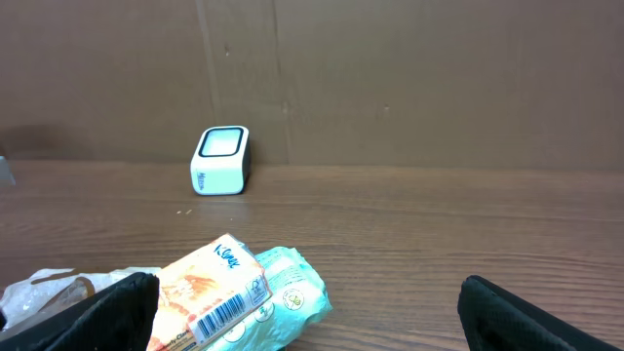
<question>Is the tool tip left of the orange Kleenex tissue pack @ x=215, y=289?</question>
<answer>No</answer>
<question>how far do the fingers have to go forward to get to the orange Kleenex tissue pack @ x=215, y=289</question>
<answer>About 6.2 cm</answer>
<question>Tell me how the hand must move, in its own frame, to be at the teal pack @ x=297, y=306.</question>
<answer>Left by 0.7 cm, down by 7.8 cm, forward by 6.6 cm</answer>
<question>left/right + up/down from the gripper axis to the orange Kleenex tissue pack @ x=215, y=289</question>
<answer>Left by 5.3 cm, down by 6.1 cm</answer>
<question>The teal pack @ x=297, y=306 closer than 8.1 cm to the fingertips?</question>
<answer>No</answer>
